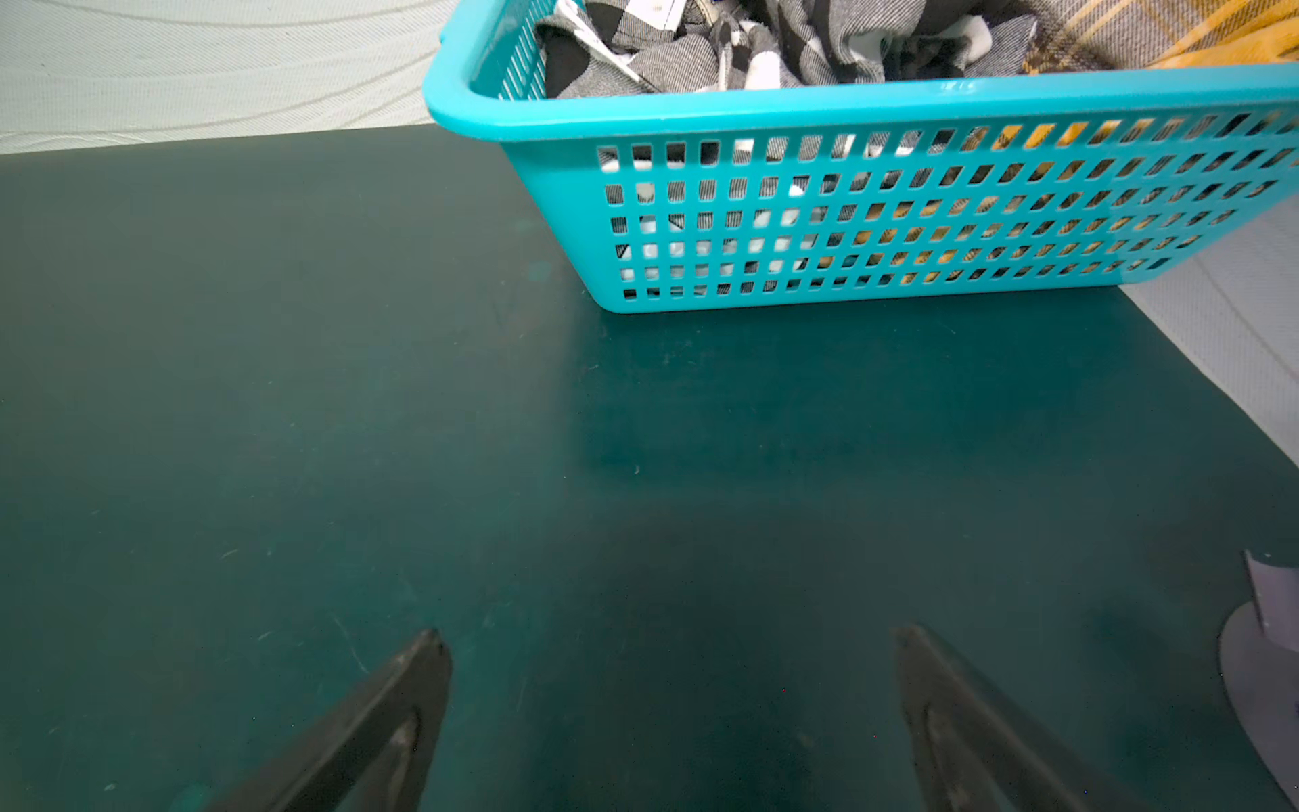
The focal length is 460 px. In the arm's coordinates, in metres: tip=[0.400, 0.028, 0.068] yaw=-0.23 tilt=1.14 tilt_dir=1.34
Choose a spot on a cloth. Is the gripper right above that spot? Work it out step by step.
Cloth: pixel (1098, 35)
Going straight down, the gripper lands at: (656, 696)
Error right in the picture ≈ 0.186 m
Error up in the picture ≈ 0.204 m
Picture right, in the arm's axes = (cos(yaw), sin(yaw)) = (cos(-0.23), sin(-0.23)) = (0.974, -0.228)
Picture up, in the arm's axes = (-sin(yaw), cos(yaw)) = (0.228, 0.974)
Move = error right × picture right + error up × picture up = 0.186 × (0.974, -0.228) + 0.204 × (0.228, 0.974) = (0.228, 0.156) m
New position = tip + move = (0.400, 0.028) + (0.228, 0.156) = (0.628, 0.184) m
Distance to move = √(0.228² + 0.156²) = 0.276 m
Lined up (within 0.02 m)? 0.276 ≥ 0.02, so no
